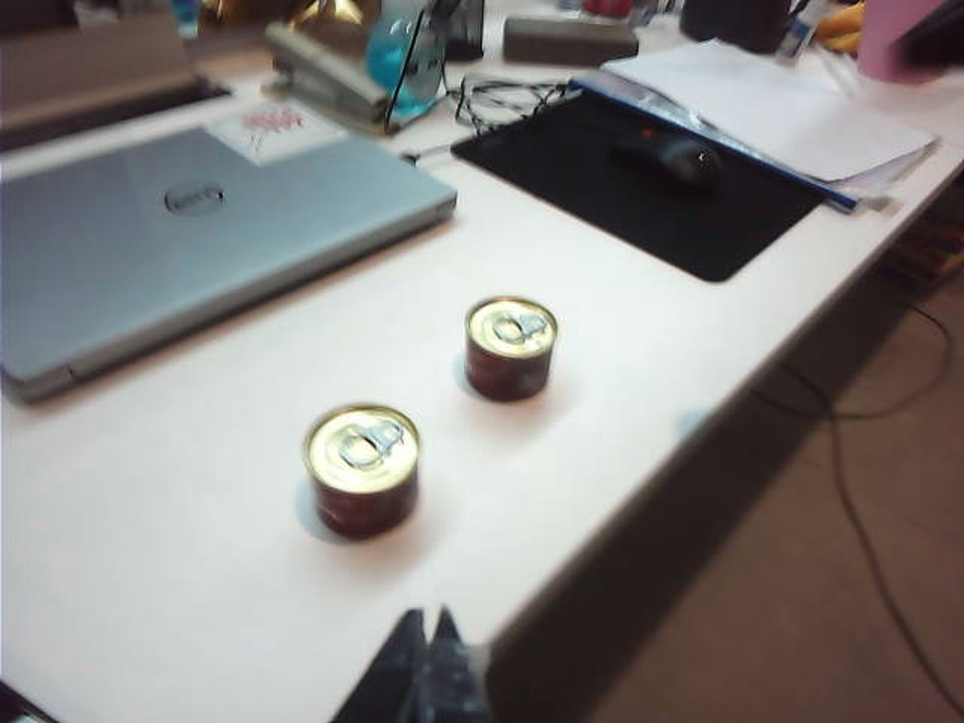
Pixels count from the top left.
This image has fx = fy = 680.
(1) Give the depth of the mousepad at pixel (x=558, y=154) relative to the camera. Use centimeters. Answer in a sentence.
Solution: In camera coordinates, the mousepad at pixel (x=558, y=154) has a depth of 63.8 centimeters.
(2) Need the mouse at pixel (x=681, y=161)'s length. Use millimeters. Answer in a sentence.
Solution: The span of the mouse at pixel (x=681, y=161) along its longest direction is 98 millimeters.
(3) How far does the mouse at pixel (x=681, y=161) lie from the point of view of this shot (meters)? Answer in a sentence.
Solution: The mouse at pixel (x=681, y=161) has a depth from the camera of 0.588 meters.
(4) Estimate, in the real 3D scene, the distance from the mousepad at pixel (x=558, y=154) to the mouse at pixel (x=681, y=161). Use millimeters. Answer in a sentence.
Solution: The segment joining the mousepad at pixel (x=558, y=154) and the mouse at pixel (x=681, y=161) has a length of 115 millimeters.
